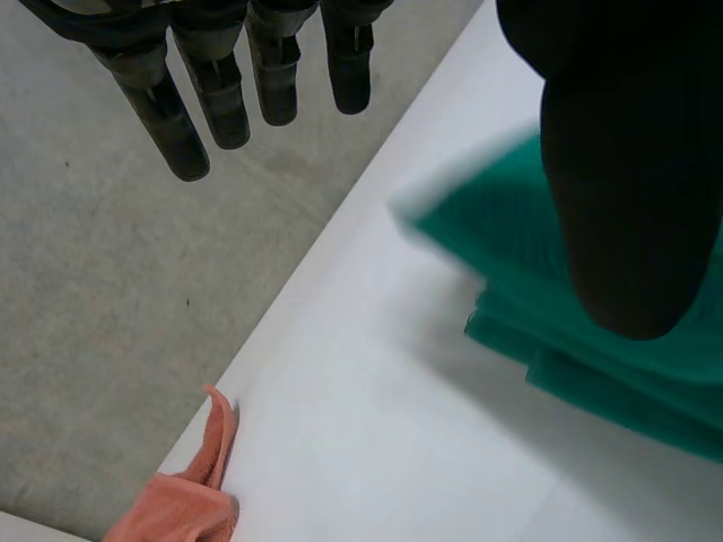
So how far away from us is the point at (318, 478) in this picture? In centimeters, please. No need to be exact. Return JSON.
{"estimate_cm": 27}

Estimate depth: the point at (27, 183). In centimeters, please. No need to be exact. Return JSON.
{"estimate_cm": 54}

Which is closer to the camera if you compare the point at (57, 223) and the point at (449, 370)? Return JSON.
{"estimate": "point at (449, 370)"}

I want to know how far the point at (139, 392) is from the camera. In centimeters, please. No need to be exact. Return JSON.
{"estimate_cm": 62}

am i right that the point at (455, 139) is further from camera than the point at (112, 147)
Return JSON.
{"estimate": false}

